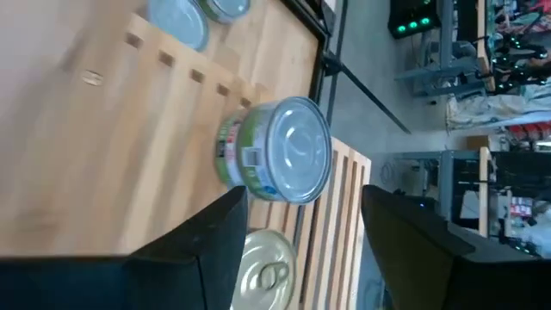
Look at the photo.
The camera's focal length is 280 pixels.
What's the sideways correction so the jaws line up with the grey-blue tin at (277, 151) in cm?
Left by 0.9 cm.
If I'm looking through this camera, how far away is the grey-blue tin at (277, 151)?
1: 11.7 cm
2: 20.4 cm
3: 35.6 cm
2
